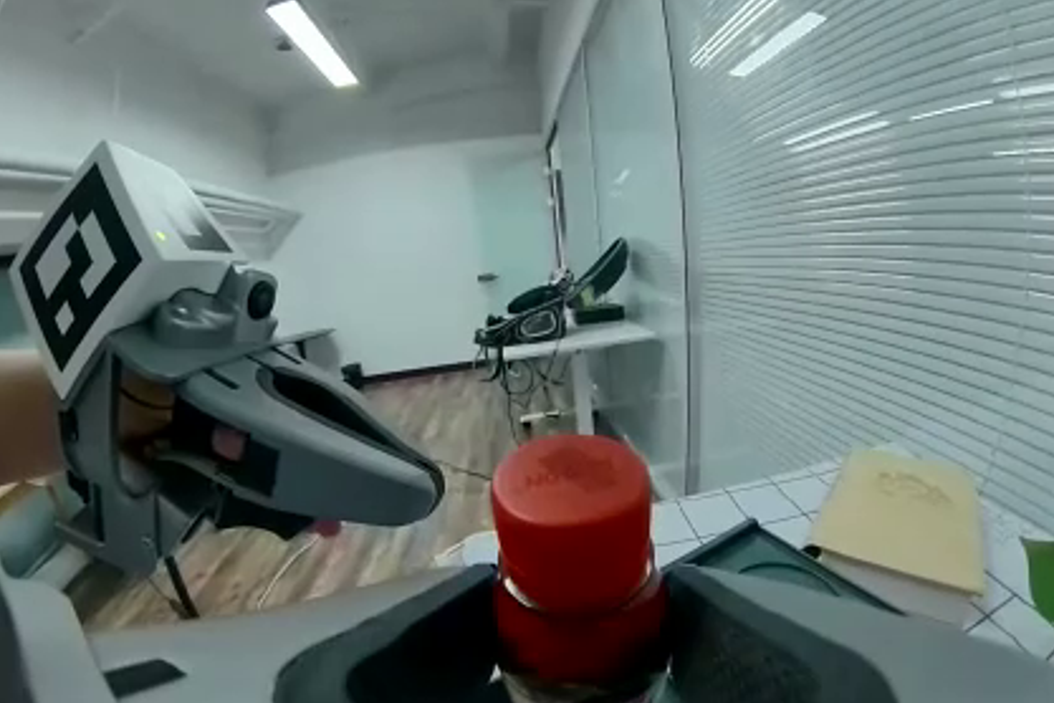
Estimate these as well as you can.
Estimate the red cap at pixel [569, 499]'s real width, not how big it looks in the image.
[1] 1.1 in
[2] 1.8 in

[1] 1.1 in

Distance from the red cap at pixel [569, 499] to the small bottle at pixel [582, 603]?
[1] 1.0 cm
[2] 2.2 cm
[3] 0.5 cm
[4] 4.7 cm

[2] 2.2 cm

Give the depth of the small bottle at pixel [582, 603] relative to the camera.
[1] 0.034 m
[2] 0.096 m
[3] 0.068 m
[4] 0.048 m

[3] 0.068 m

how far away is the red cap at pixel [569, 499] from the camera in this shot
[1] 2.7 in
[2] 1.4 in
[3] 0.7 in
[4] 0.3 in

[1] 2.7 in

